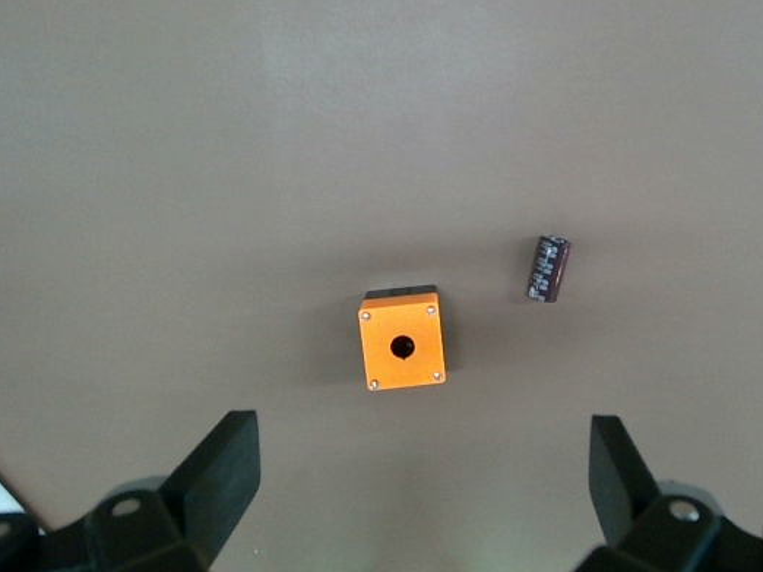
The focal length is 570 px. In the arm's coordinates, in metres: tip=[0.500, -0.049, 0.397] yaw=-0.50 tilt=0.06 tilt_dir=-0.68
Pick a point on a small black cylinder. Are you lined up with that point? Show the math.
Small black cylinder: pixel (544, 268)
Going straight down, the gripper lands at: (426, 232)
Gap right in the picture ≈ 0.113 m
Gap up in the picture ≈ -0.033 m
Picture right, in the arm's axes = (cos(yaw), sin(yaw)) = (cos(-0.50), sin(-0.50)) = (0.878, -0.479)
Picture up, in the arm's axes = (-sin(yaw), cos(yaw)) = (0.479, 0.878)
Move = gap right × picture right + gap up × picture up = 0.113 × (0.878, -0.479) + (-0.033) × (0.479, 0.878) = (0.083, -0.083) m
Target = tip + move = (0.500, -0.049) + (0.083, -0.083) = (0.583, -0.132) m
Length of the move = √(0.083² + (-0.083)²) = 0.117 m
Lined up (within 0.02 m)? 0.117 ≥ 0.02, so no
